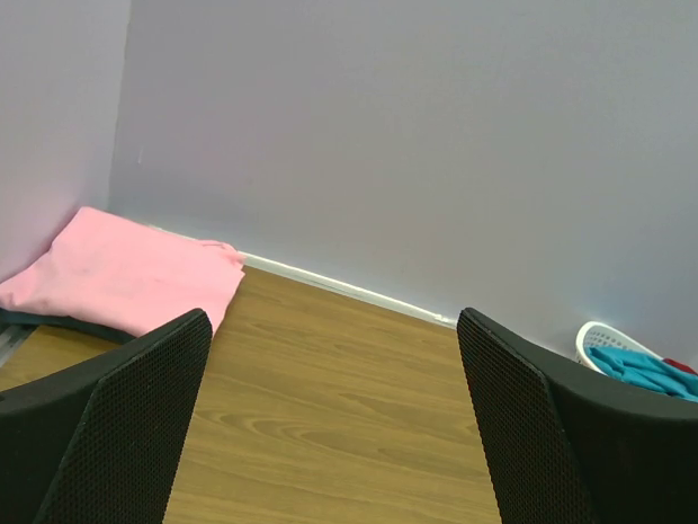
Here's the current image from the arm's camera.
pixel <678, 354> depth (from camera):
945 millimetres.
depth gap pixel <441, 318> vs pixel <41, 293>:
362 millimetres.
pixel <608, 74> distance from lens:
651 millimetres.
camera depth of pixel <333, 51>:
617 millimetres.
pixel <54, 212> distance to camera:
547 millimetres.
